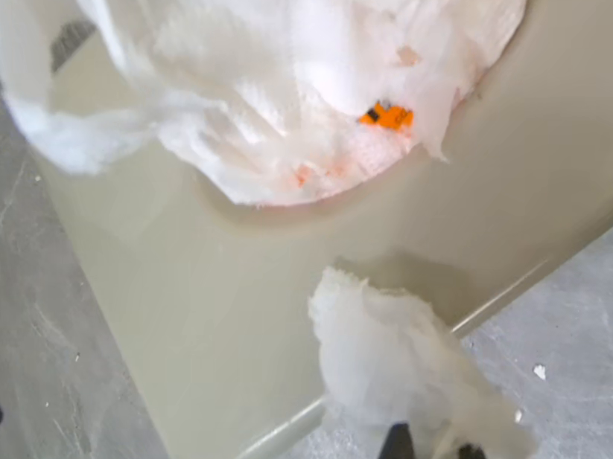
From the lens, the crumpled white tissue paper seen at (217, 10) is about 89 millimeters away.
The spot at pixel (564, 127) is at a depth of 93 millimeters.
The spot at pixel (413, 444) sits 92 millimeters from the camera.
